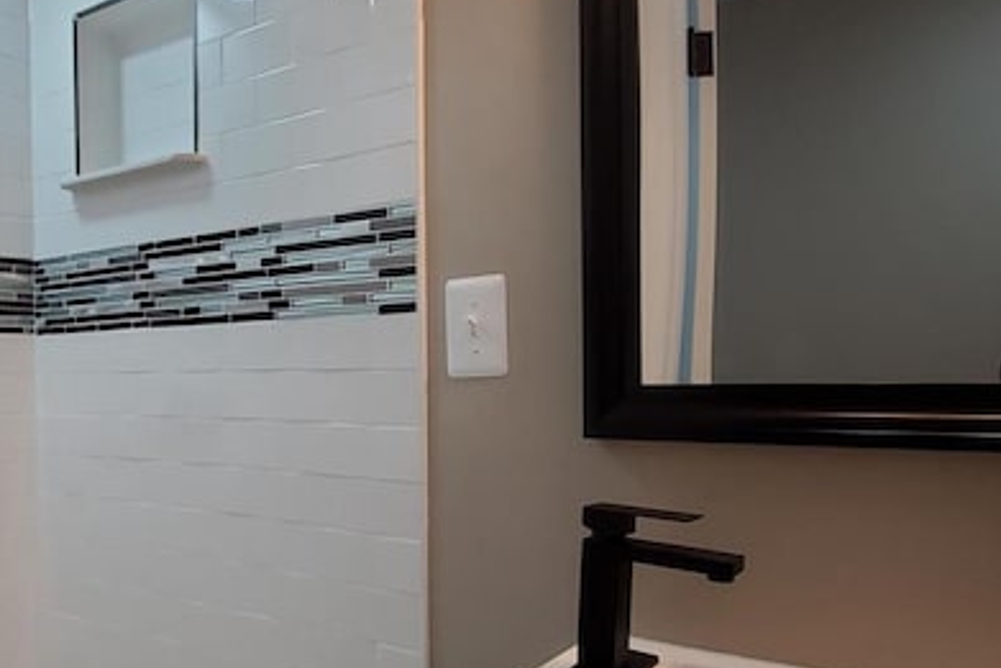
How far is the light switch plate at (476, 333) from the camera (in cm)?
114.9
